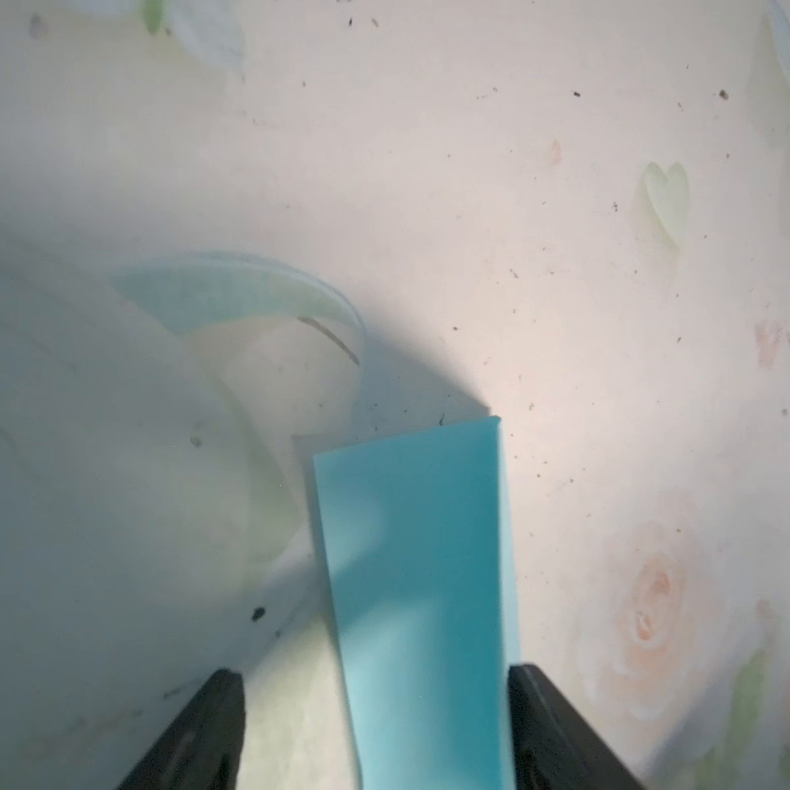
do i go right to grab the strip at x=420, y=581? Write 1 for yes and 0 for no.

1

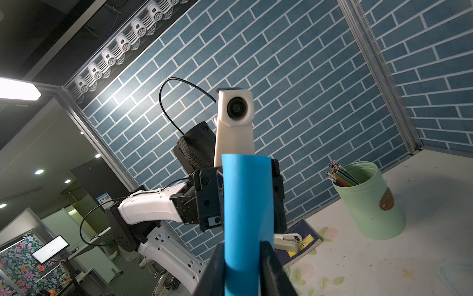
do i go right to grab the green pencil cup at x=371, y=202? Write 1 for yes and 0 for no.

1

